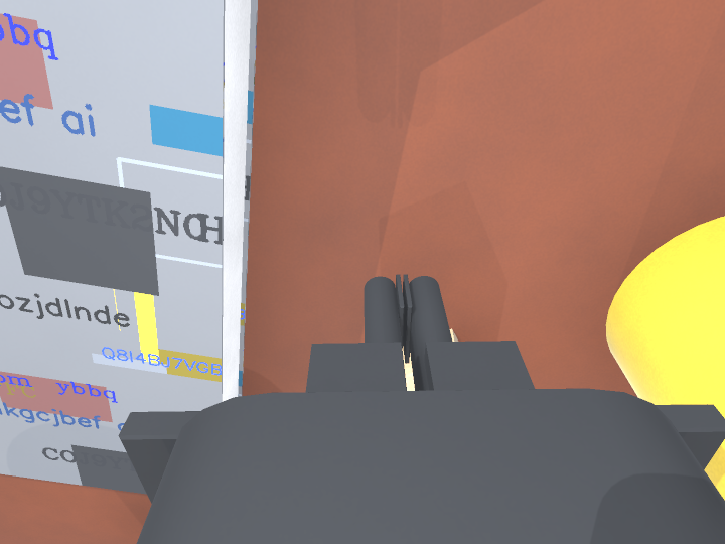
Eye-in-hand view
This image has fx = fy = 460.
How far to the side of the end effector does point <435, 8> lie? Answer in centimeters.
Right: 0.8 cm.
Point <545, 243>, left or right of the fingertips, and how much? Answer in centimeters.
Right: 4.8 cm.
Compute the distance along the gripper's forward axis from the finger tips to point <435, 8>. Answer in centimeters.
2.9 cm.
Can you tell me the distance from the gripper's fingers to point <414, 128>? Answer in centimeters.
4.9 cm.
